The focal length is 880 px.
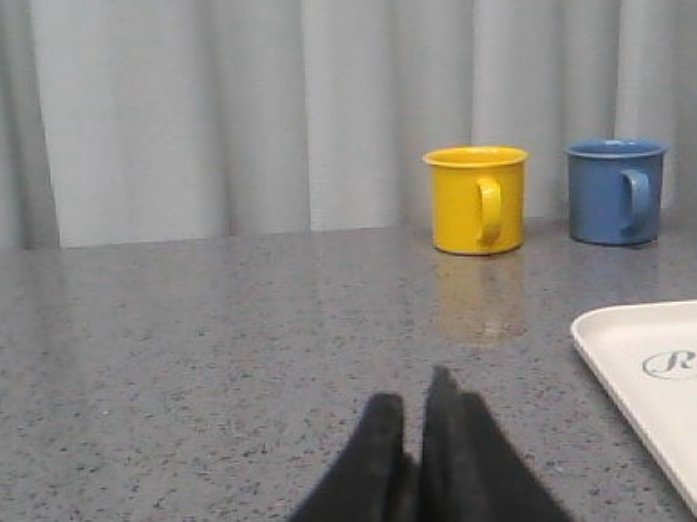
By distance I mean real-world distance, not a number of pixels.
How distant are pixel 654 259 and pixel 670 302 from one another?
14.0cm

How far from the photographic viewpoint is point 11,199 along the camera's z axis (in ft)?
2.38

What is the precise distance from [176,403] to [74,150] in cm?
34.9

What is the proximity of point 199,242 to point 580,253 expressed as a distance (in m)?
0.30

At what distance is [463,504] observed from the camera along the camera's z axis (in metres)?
0.09

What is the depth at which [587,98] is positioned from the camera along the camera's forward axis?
0.73 meters

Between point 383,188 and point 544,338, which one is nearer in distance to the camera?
point 544,338

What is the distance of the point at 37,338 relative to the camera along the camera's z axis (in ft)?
1.73

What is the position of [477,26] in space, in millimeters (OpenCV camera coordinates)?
(104, -189, 706)

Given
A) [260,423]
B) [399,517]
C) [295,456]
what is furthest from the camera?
[260,423]

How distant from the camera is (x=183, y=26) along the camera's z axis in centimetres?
68.5

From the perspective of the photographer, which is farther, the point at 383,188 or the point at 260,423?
the point at 383,188

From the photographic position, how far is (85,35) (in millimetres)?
684

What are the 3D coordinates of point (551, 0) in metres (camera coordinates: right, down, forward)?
(0.163, -0.209, 0.699)

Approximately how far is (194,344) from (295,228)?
25.8cm

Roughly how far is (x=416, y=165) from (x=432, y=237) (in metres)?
0.08

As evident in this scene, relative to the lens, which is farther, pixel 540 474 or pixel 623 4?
pixel 623 4

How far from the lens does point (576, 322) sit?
1.447 feet

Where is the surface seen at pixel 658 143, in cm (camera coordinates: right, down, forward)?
(23.4, -8.9, 65.4)

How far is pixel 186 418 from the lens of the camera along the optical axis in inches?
15.94

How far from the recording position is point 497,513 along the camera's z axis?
8.4 cm

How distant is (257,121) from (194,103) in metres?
0.05

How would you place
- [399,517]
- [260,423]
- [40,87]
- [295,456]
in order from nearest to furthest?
[399,517] < [295,456] < [260,423] < [40,87]
